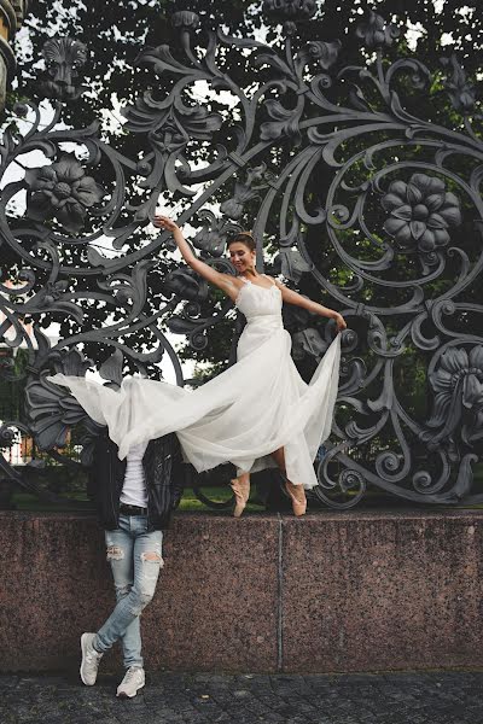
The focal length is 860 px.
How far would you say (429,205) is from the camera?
18.5ft

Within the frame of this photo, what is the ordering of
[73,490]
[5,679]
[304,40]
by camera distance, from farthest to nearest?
[304,40], [73,490], [5,679]

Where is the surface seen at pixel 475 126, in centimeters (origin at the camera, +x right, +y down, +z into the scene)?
(279, -282, 1030)

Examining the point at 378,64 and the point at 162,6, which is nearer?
the point at 378,64

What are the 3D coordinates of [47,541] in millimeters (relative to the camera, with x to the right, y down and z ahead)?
(-1190, 1101, 5297)

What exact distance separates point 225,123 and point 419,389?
372 centimetres

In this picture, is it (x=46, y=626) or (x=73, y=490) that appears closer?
(x=46, y=626)

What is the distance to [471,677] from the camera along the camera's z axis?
204 inches

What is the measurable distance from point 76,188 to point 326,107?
175cm

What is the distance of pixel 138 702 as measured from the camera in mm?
4676

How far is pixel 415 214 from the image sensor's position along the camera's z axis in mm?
5605

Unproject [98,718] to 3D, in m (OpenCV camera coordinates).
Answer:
(-0.73, 1.83, 4.42)

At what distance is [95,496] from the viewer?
4.89 metres

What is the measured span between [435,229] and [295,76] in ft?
4.58

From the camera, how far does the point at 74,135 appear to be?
5.63 m

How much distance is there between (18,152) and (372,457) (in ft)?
13.9

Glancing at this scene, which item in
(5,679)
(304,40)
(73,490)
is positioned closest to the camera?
(5,679)

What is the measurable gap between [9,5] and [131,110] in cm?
111

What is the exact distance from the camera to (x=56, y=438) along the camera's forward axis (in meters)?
5.46

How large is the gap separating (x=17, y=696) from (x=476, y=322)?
5785 millimetres

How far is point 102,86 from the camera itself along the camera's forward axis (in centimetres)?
942

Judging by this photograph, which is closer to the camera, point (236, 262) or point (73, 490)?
point (236, 262)

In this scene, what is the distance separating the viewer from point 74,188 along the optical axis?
5.47 meters
